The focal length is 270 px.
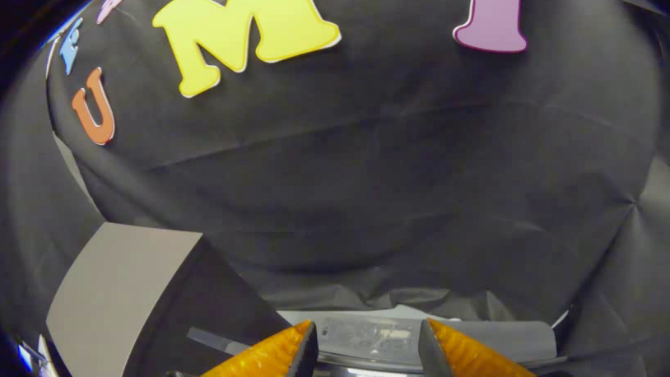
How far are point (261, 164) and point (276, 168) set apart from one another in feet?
0.123

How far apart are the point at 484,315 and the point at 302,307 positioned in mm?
750

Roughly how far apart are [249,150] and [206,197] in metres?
0.275

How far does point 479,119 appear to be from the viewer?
428 mm

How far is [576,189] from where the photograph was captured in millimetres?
381

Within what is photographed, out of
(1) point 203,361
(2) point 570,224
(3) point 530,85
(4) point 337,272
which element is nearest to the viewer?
(1) point 203,361

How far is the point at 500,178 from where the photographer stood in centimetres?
49.1

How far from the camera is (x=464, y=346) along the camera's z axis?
92mm

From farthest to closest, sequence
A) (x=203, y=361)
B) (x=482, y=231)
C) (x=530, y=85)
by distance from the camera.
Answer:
(x=482, y=231), (x=530, y=85), (x=203, y=361)

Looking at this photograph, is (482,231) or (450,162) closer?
(450,162)

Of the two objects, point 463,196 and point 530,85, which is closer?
point 530,85

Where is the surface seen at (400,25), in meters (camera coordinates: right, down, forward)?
(0.087, -0.305, 0.336)

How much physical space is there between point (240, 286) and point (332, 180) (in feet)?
1.176

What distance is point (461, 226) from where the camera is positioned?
24.42 inches

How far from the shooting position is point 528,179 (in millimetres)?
458

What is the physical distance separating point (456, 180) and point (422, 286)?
547mm

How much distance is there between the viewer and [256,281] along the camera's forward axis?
1052 mm

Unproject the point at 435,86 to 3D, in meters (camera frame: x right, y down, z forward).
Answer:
(0.163, -0.210, 0.407)

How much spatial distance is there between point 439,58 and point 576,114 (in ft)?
0.941

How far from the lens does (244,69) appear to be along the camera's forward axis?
1.392 feet

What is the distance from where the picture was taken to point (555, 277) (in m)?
0.484

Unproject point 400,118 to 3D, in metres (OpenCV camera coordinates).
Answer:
(0.115, -0.150, 0.465)

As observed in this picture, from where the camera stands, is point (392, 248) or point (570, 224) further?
point (392, 248)
